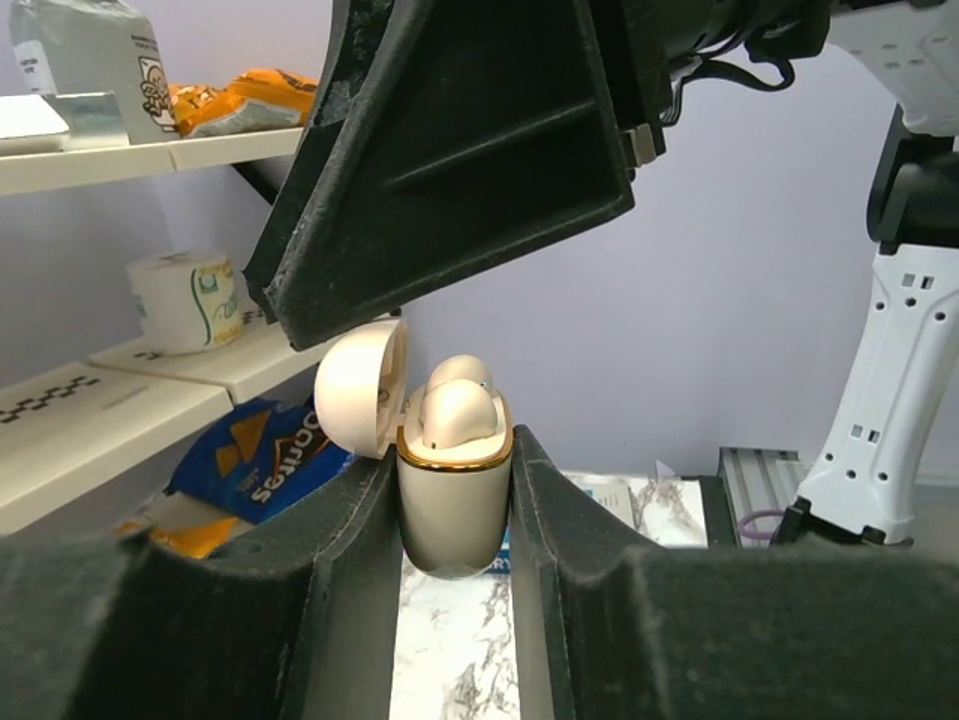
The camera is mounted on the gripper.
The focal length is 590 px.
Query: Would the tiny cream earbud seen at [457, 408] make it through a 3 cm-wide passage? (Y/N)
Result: Y
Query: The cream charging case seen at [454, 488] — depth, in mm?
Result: Approximately 114 mm.
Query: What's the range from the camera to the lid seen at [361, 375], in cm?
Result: Maybe 11.5 cm.
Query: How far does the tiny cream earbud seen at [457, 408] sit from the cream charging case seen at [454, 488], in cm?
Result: Just about 1.6 cm.
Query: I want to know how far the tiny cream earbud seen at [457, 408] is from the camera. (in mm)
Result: It's roughly 119 mm from the lens.
